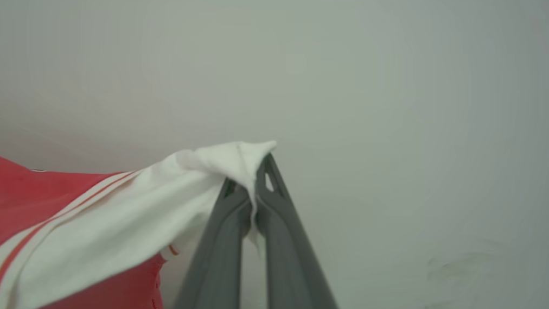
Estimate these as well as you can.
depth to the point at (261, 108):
29.6 centimeters
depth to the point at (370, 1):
25.4 centimeters
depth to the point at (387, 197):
36.0 centimeters
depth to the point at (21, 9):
23.1 centimeters
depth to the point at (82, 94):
27.5 centimeters
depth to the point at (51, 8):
23.4 centimeters
